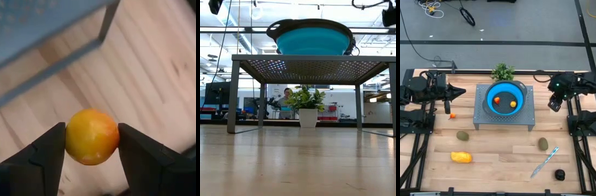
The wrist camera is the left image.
Q: Jaw opening for the smooth round yellow-orange fruit near <92, 135>? Use millimeters. Just the number.
A: 31
Q: The smooth round yellow-orange fruit near <92, 135> — depth? Use millimeters. Just the number.
A: 94
